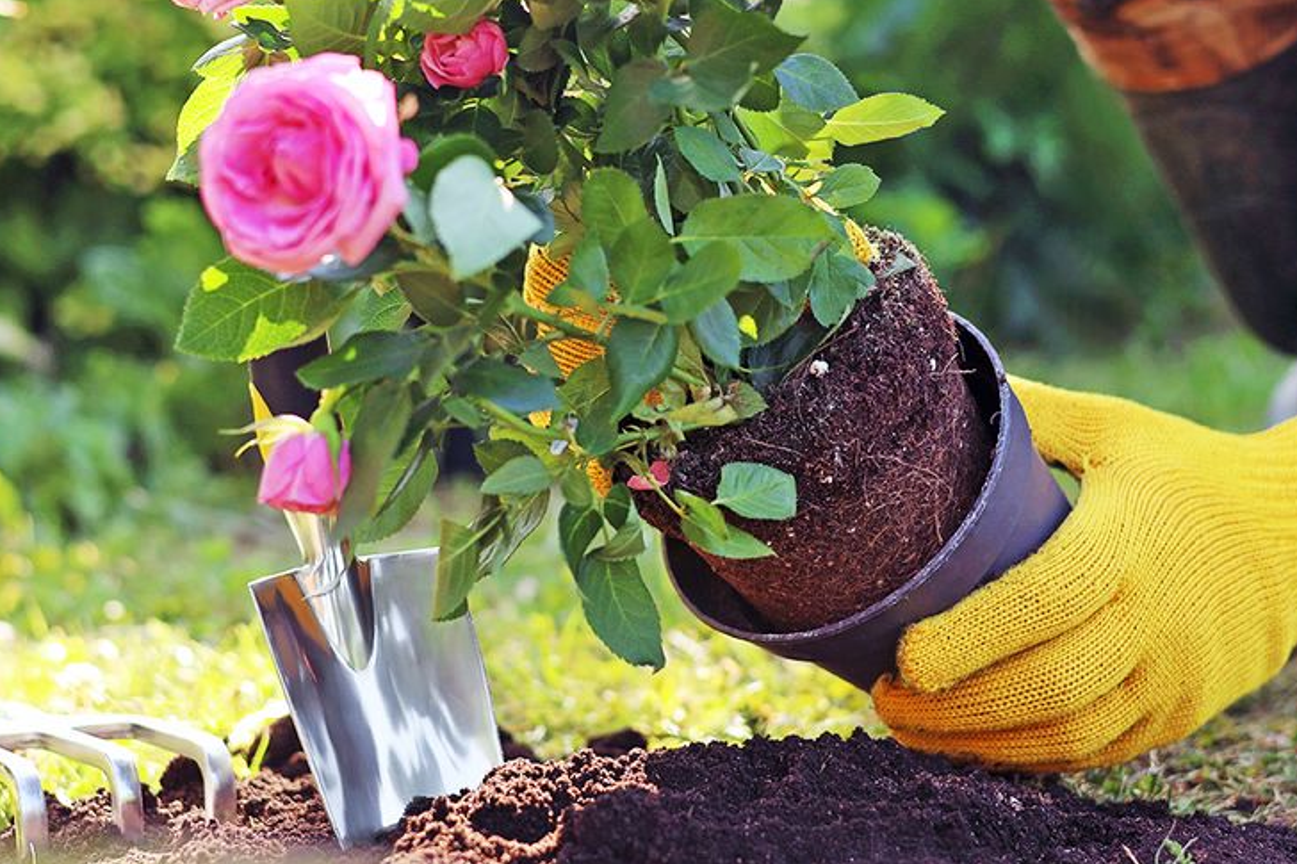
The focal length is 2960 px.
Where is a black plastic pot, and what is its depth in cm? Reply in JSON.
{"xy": [945, 576], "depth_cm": 94.5}
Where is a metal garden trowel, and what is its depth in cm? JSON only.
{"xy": [375, 679], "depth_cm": 98.7}
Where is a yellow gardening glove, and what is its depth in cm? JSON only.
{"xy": [1157, 585], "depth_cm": 97.0}
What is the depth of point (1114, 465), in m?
0.999
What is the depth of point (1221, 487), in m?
1.004
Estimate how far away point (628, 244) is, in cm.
86.3
